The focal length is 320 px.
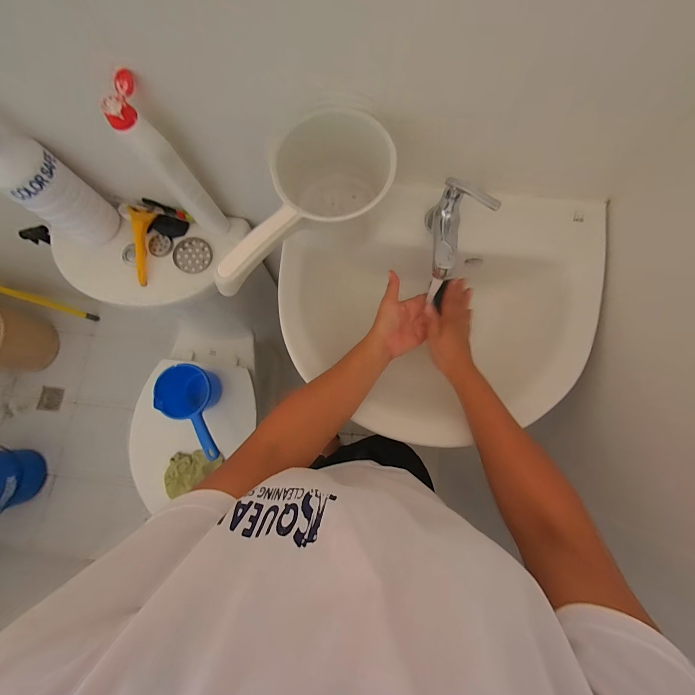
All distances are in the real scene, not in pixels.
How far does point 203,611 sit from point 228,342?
2.921ft

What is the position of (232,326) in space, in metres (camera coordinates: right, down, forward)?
(-0.353, -0.065, 0.971)

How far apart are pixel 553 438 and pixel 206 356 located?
36.17 inches

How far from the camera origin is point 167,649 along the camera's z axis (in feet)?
0.466

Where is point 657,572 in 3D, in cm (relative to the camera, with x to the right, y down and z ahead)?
(37.7, 27.3, 38.4)

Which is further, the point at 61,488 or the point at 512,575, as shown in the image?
the point at 61,488

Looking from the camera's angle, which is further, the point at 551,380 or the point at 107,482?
the point at 107,482

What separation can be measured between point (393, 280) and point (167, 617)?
41.6 cm

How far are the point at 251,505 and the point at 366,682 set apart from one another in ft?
0.395

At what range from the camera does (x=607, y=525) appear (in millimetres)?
450

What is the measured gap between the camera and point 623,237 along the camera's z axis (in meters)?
0.456

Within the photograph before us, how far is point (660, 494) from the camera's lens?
401mm

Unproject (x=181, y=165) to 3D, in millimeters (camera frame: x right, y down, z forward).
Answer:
(-244, -267, 464)

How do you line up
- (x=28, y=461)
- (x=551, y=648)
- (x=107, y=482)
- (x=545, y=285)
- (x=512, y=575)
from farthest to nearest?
(x=107, y=482)
(x=28, y=461)
(x=545, y=285)
(x=512, y=575)
(x=551, y=648)

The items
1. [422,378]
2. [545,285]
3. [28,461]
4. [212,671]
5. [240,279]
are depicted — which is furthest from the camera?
[28,461]

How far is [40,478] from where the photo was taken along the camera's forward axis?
4.139 ft

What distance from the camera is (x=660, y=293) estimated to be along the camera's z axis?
418 mm

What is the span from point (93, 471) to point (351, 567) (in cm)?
165.3

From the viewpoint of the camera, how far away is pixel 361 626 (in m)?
0.170

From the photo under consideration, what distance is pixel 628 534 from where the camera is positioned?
1.392 feet

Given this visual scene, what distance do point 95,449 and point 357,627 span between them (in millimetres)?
1677

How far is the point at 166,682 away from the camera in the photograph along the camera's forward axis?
5.28 inches

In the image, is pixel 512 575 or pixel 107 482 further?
pixel 107 482
